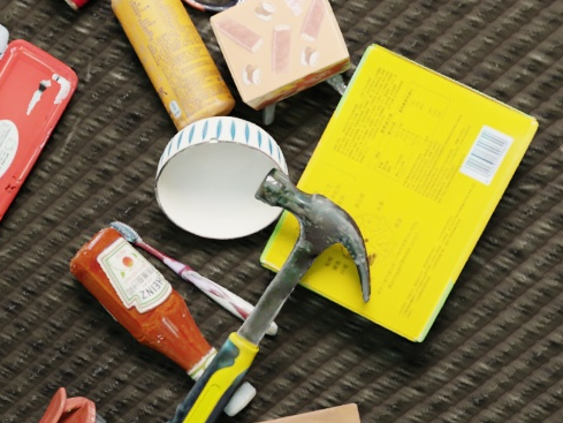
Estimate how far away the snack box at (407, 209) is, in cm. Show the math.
Edges: (456, 80), (340, 305)
True size ≈ 21.9 cm
Apparent size = √((456 - 340)² + (305 - 80)²) = 253 px
Focal length ≈ 1060 px
Depth = focal length · true size / apparent size = 1060 · 21.9 / 253 = 91.8 cm
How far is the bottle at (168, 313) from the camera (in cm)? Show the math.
Edges: (87, 241), (244, 408)
True size ≈ 21.0 cm
Apparent size = √((244 - 87)² + (408 - 241)²) = 229 px
Depth = focal length · true size / apparent size = 1060 · 21.0 / 229 = 97.2 cm
